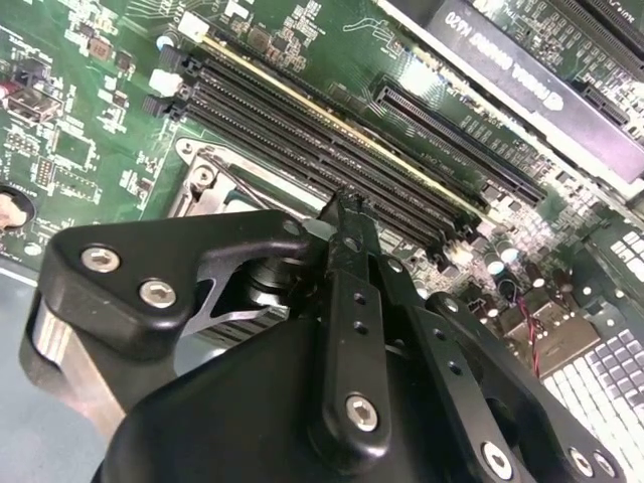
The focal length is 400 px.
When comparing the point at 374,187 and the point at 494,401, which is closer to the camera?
the point at 494,401

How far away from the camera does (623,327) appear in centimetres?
18.4

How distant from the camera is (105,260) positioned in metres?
0.071

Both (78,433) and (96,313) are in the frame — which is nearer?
(96,313)

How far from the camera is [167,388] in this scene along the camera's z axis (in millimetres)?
61

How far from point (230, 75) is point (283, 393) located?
13.0cm

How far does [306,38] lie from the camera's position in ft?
0.499

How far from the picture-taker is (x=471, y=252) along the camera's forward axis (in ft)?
0.613

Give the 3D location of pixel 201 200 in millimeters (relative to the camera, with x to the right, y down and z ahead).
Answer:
(-55, -18, 186)

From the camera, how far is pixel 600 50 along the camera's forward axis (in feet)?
0.490

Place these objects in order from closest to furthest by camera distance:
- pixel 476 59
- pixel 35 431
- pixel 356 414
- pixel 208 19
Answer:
pixel 356 414 → pixel 476 59 → pixel 208 19 → pixel 35 431

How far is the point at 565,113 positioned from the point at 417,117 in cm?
6.7

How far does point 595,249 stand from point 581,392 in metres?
0.069

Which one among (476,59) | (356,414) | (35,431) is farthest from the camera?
(35,431)

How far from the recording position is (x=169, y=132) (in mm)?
176

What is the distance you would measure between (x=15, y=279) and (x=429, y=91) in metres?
0.236

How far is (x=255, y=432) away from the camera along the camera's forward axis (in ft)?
0.195

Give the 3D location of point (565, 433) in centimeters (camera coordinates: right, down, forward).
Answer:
(5.0, 4.0, 8.1)

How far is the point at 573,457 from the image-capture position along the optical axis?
7.5cm

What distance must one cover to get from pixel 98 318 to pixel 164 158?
0.133m

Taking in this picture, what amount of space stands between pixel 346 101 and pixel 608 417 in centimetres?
17.8

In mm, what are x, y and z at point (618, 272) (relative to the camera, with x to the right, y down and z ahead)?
(135, 15, 178)

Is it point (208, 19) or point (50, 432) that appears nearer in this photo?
point (208, 19)
